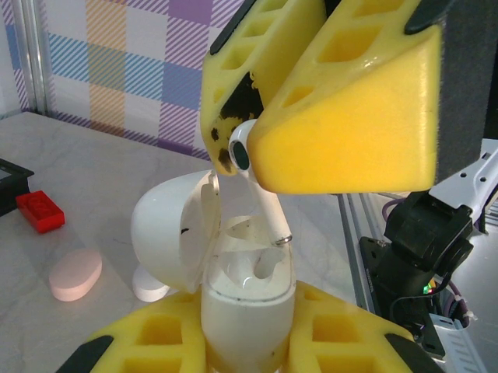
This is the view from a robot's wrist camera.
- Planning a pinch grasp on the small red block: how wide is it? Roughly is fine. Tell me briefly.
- Around 37 mm, I'd say.
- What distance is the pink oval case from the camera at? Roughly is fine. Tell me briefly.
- Depth: 315 mm.
